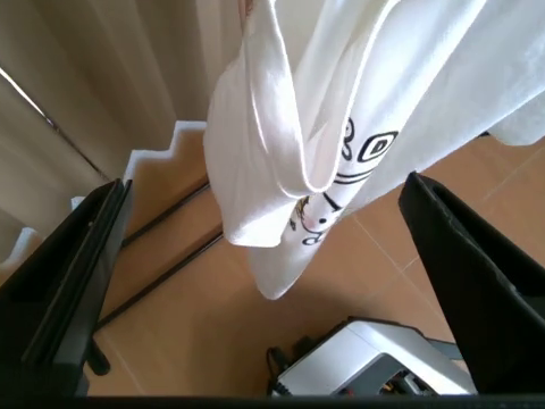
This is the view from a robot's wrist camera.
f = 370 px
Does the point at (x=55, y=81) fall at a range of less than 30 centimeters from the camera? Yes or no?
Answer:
no
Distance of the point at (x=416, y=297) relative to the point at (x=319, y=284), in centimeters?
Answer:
29.4 centimeters
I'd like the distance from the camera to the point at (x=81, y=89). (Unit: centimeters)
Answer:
74.5 centimeters
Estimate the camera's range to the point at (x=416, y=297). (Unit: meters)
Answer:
1.154 meters
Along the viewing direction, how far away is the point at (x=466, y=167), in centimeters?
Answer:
139.9 centimeters
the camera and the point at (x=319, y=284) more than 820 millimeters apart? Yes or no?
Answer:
yes
